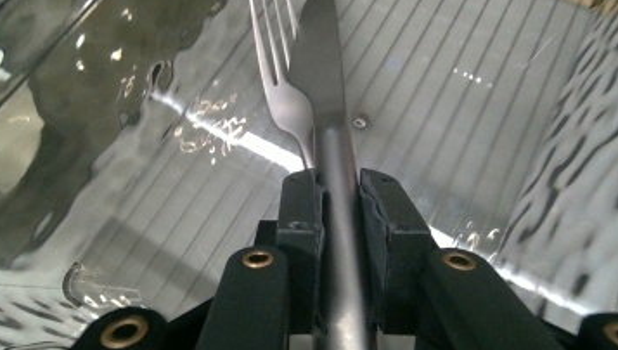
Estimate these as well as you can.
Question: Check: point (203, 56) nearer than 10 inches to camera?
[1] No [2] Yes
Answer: [2]

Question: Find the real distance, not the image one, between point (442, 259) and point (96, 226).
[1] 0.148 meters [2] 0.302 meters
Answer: [1]

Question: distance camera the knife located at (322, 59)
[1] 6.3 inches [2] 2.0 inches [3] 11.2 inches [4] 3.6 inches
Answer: [1]

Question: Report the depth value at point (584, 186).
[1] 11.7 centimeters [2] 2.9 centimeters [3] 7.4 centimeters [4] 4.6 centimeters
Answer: [1]

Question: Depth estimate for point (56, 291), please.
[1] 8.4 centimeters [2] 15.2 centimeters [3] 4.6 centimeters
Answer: [2]

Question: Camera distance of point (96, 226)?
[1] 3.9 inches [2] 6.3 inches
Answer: [2]

